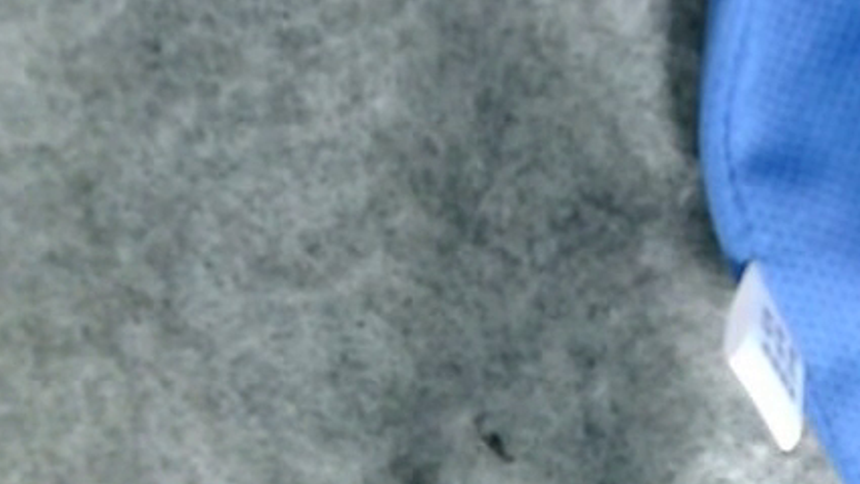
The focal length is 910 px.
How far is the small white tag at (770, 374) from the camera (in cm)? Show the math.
True size ≈ 1.9 cm
Endpoints: (734, 296), (800, 438)
Size in the image = √((800 - 734)² + (438 - 296)²) = 157 px
Depth = focal length · true size / size in the image = 910 · 1.9 / 157 = 11.0 cm
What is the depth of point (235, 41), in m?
0.111
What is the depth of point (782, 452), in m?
0.120
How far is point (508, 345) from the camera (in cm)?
11.7
